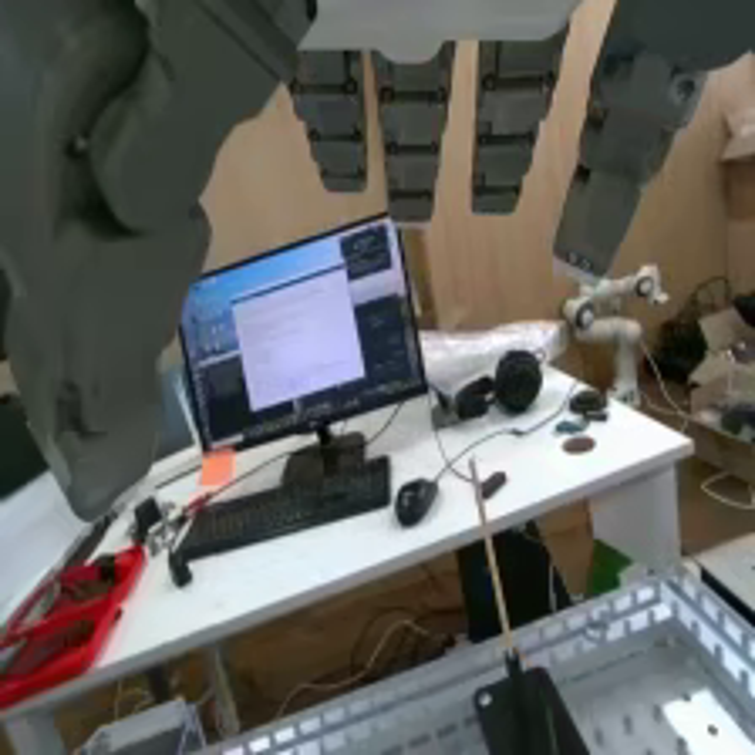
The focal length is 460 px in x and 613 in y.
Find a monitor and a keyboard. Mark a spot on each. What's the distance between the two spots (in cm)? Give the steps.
Monitor: pixel (311, 335), depth ~ 106.8 cm
Keyboard: pixel (257, 517), depth ~ 95.2 cm
Gap across the image ~ 30.5 cm
Depth gap = 106.8 - 95.2 = 11.6 cm
Distance = sqrt(gap across the image**2 + depth gap**2) = sqrt(30.5**2 + 11.6**2) = 32.6 cm
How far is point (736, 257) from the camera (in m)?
2.942
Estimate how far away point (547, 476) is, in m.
0.819
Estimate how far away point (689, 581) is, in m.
0.463
